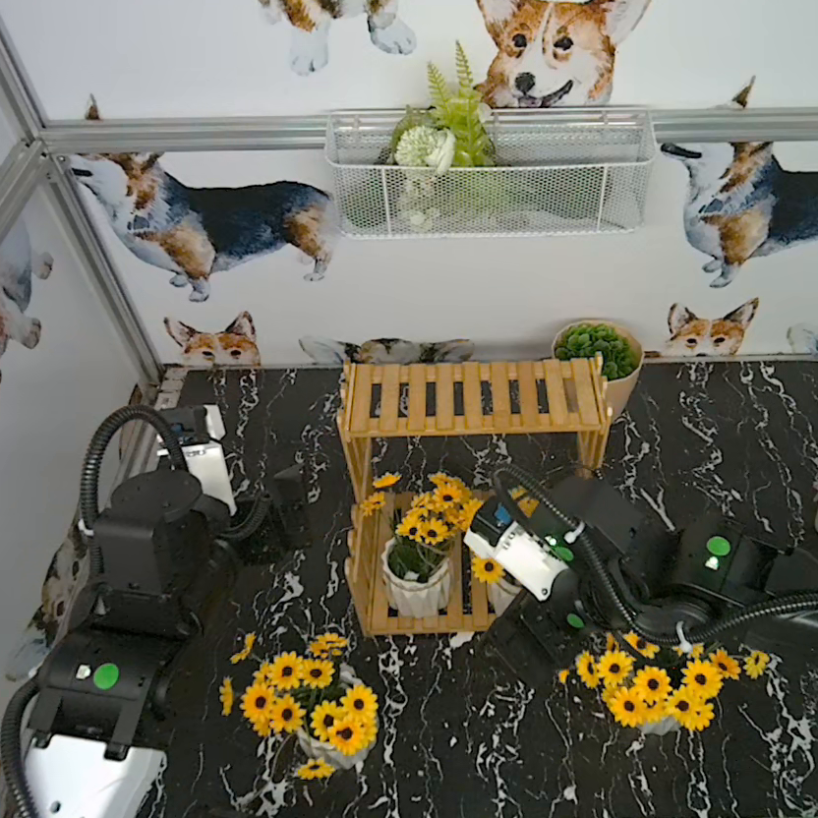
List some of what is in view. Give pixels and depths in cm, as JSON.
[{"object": "white wire basket", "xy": [594, 169], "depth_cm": 85.8}, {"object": "green fern plant", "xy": [452, 129], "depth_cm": 83.5}, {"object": "beige pot green plant", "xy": [620, 351], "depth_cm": 111.3}]
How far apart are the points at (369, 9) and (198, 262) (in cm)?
45.8
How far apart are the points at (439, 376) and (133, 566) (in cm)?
44.5
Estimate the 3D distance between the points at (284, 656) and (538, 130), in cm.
69.1
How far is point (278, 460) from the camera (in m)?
1.12
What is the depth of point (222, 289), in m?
1.15
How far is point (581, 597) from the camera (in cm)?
59.5
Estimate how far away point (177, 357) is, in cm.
125.6
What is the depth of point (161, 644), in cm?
47.3
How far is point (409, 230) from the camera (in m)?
0.93
